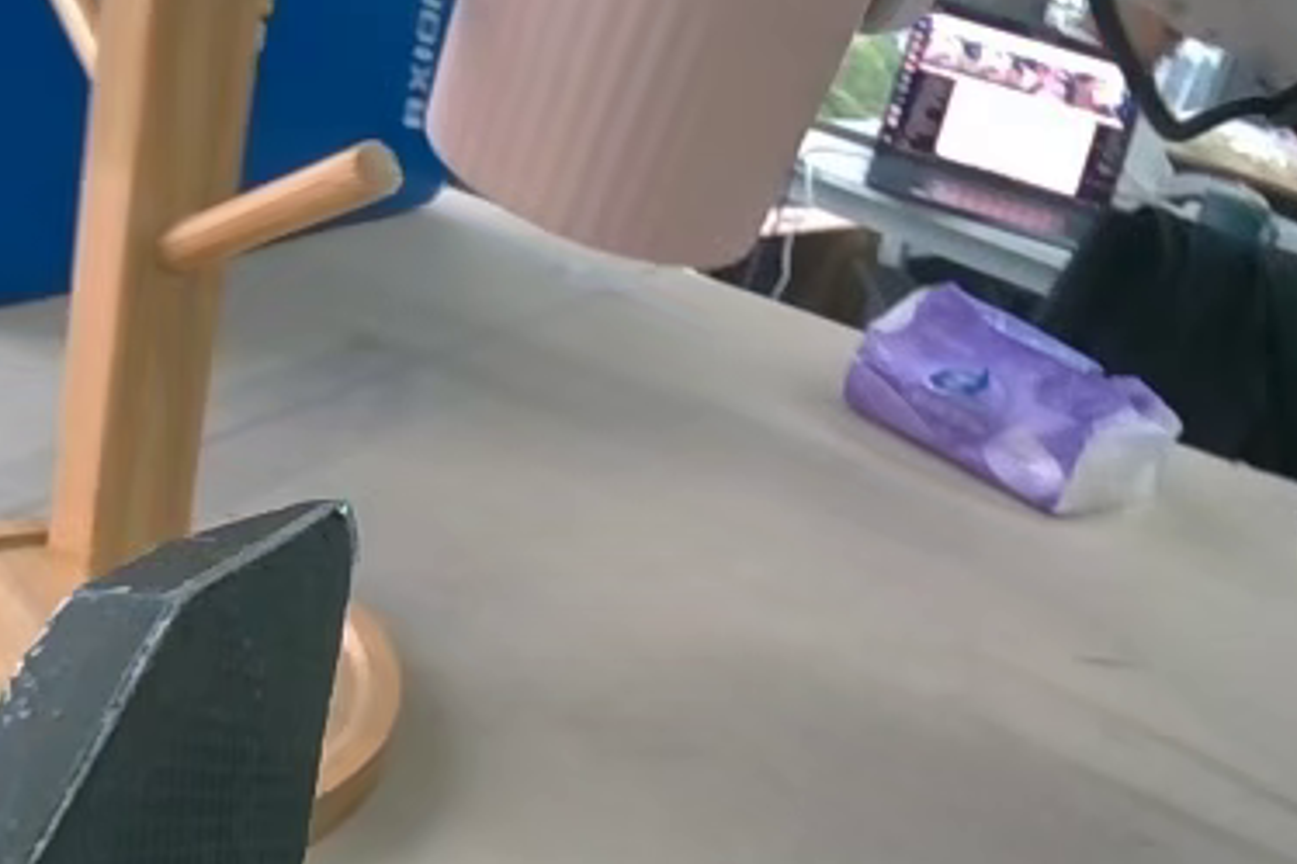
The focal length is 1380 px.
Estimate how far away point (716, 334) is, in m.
0.66
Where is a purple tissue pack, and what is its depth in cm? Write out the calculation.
Location: (1076, 438)
Endpoints: (867, 330), (1153, 478)
Size in the image = sqrt((1153 - 867)^2 + (478 - 330)^2) = 322 px
Real size ≈ 13.8 cm
Depth = focal length * real size / size in the image = 1380 * 13.8 / 322 = 59.1 cm
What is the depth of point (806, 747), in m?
0.35
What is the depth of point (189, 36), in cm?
22.9
